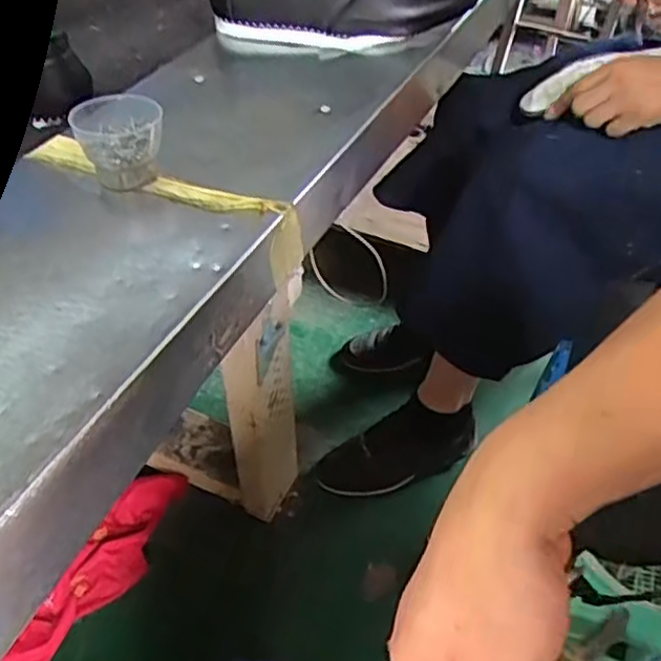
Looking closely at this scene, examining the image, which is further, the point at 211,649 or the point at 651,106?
the point at 211,649

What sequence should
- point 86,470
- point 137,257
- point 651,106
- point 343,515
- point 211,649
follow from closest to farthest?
point 86,470 < point 137,257 < point 651,106 < point 211,649 < point 343,515

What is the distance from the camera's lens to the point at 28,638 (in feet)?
3.12

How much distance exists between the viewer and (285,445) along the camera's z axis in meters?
1.02

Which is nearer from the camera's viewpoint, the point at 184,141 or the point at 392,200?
the point at 184,141

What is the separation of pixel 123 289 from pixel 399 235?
3.369 feet

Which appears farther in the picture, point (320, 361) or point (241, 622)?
point (320, 361)

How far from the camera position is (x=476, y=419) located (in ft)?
3.63

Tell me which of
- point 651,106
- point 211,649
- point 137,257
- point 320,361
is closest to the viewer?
point 137,257

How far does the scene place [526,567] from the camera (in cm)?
26.7

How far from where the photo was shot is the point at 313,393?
1265 millimetres

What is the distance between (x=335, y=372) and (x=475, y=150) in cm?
53.5

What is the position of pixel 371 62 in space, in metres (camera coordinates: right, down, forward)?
(0.042, -0.273, 0.709)

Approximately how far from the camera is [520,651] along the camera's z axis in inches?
10.31

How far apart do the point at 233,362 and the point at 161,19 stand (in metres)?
0.44

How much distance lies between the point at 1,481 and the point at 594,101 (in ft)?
2.47

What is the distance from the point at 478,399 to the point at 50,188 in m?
0.73

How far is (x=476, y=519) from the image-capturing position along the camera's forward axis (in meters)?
0.28

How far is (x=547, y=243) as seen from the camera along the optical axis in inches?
36.00

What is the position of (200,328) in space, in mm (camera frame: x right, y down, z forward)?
(-80, -1, 431)

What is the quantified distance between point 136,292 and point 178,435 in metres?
0.71

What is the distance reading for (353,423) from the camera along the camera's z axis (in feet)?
4.03

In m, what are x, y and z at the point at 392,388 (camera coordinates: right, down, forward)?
(0.114, 0.106, 1.274)
